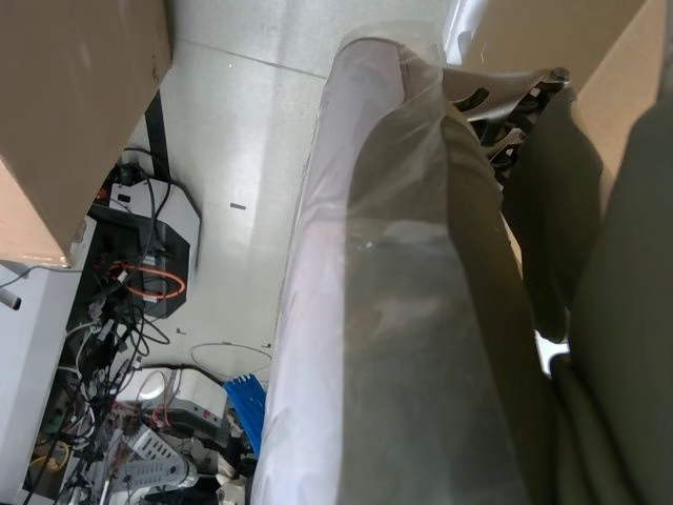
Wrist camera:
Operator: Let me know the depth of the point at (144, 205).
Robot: 34.5 inches
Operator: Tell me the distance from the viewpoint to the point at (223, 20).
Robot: 24.9 inches
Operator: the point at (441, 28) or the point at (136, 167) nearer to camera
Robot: the point at (441, 28)
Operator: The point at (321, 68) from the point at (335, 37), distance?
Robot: 2.4 inches
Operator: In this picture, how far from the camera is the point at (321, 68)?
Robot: 27.0 inches
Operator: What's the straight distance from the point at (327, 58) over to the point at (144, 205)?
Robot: 19.5 inches
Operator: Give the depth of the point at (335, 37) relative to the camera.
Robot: 25.1 inches
